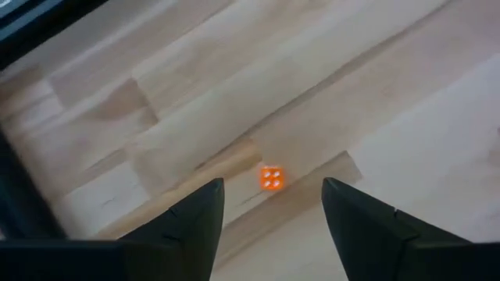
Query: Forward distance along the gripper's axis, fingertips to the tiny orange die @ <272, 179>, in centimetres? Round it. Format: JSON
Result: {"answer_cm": 5}
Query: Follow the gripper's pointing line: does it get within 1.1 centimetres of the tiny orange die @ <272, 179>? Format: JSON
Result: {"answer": false}
